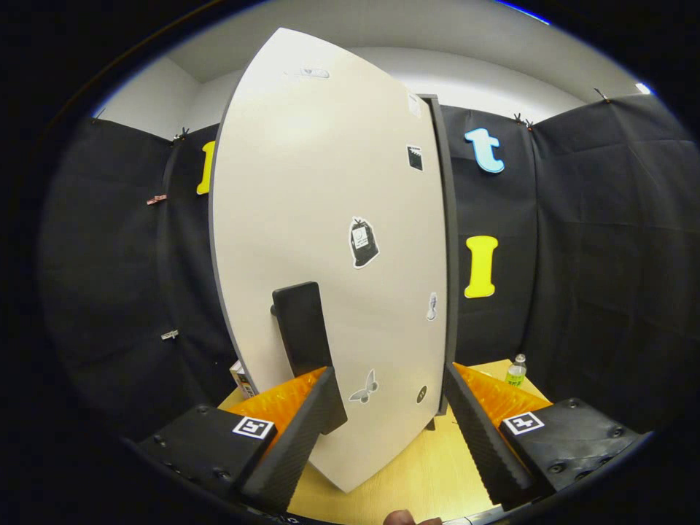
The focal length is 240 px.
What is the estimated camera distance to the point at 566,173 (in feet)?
2.185

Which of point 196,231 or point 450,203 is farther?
point 196,231

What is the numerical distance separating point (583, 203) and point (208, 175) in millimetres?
1623

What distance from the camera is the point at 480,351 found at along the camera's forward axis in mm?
940

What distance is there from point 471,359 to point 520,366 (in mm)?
493

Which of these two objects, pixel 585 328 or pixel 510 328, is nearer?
pixel 585 328

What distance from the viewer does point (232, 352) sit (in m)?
0.865

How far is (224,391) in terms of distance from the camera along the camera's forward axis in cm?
87.1

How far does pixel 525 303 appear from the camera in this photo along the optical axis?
903 mm

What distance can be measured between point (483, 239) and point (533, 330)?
0.603 metres

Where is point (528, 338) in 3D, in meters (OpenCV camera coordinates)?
(0.881, 0.440, 0.897)

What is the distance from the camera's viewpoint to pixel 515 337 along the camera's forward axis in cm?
92.5

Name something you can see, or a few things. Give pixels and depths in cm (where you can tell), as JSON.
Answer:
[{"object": "small bottle", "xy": [517, 371], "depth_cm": 49.5}, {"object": "butterfly", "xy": [368, 389]}, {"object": "pale wooden table", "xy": [418, 475]}, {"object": "small box", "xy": [240, 378], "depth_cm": 53.6}, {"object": "dark handle", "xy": [300, 328]}]

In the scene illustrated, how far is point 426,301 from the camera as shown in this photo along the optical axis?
1.101 ft

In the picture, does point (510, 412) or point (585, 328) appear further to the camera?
point (585, 328)

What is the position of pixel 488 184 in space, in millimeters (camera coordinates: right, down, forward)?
(589, -407, 870)

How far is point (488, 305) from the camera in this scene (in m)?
0.915

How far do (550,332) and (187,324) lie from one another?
1681 millimetres
